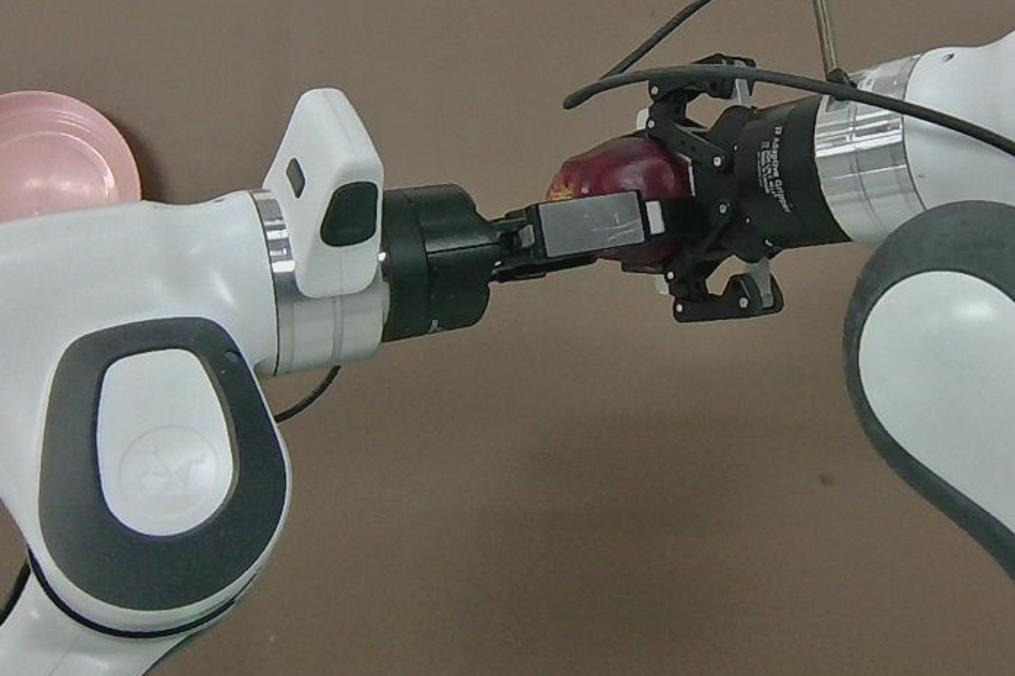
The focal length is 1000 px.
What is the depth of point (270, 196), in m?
0.46
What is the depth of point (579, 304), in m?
0.87
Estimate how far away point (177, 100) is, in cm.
88.7
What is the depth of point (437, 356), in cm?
85.9
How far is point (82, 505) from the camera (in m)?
0.36
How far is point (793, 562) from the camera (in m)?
0.84
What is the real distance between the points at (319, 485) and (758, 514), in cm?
37.3
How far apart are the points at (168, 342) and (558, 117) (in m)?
0.53
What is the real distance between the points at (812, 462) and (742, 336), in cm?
12.1
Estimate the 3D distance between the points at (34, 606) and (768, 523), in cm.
55.4
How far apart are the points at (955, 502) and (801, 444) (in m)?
0.54
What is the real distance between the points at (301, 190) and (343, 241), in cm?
3.0
